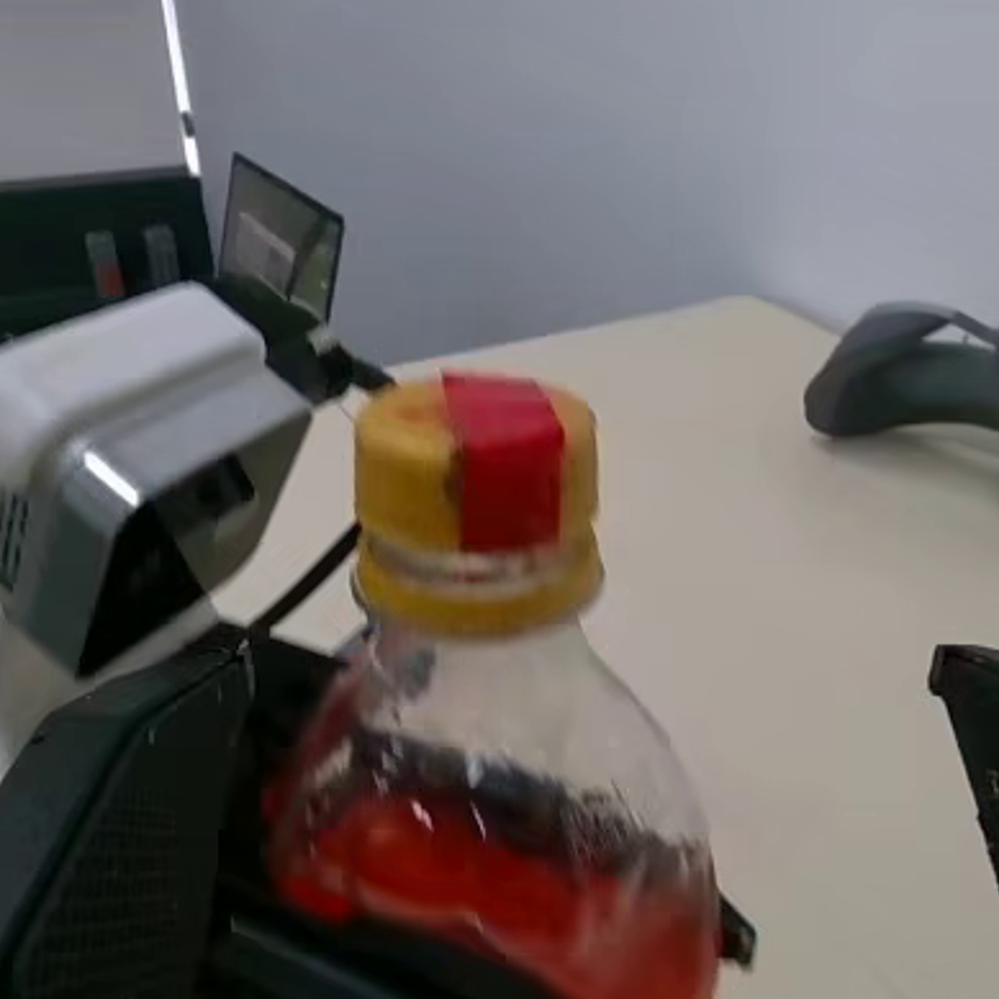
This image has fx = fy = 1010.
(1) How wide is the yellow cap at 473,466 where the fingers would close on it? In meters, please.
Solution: 0.026 meters
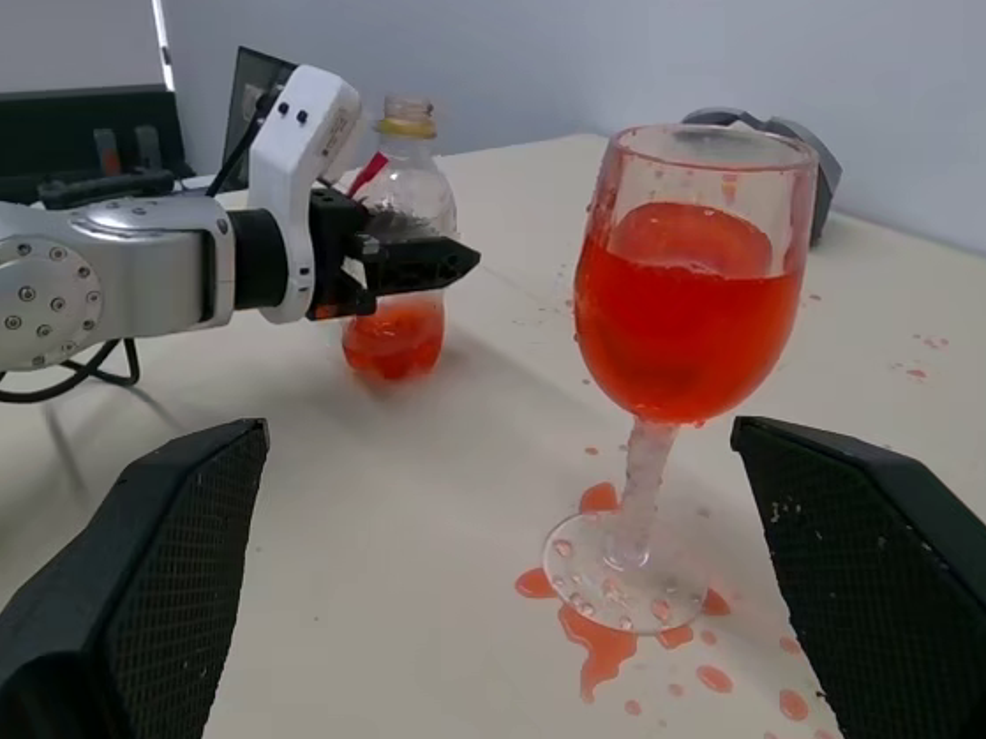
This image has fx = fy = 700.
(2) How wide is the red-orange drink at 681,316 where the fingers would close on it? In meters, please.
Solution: 0.063 meters
